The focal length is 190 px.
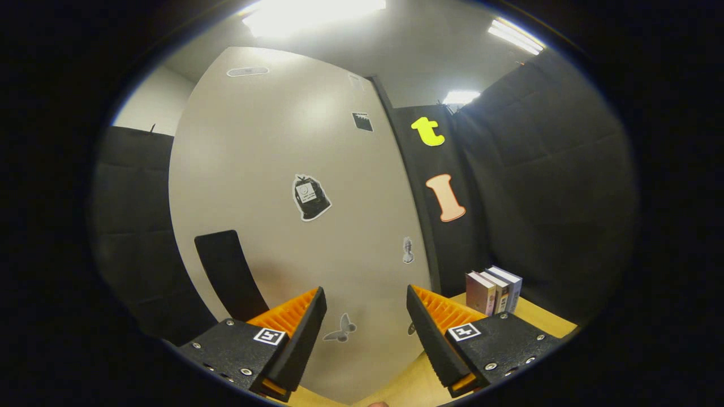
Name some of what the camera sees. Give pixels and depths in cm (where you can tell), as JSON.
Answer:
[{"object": "books", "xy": [493, 291], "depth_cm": 35.5}, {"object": "desk", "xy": [543, 319]}]

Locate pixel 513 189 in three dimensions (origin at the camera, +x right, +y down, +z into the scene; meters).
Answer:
(0.723, -0.124, 0.701)

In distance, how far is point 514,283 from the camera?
0.314m

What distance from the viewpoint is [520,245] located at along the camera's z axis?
0.676m

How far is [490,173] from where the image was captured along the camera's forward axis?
81.8 cm

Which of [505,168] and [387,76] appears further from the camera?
[387,76]

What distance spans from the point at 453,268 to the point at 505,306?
575mm

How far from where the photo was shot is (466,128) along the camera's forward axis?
0.909m

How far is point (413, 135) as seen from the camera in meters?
1.015

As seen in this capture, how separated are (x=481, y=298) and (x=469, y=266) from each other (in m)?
0.533

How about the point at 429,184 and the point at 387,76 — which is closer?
the point at 429,184

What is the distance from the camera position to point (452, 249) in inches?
35.36

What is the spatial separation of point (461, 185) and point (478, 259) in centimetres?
49.0

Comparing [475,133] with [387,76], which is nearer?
[475,133]

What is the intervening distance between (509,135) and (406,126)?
629 mm

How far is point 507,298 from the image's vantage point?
325mm

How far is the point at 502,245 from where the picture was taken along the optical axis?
77.6 cm

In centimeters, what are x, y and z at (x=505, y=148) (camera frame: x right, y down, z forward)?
(70.2, -35.9, 69.1)
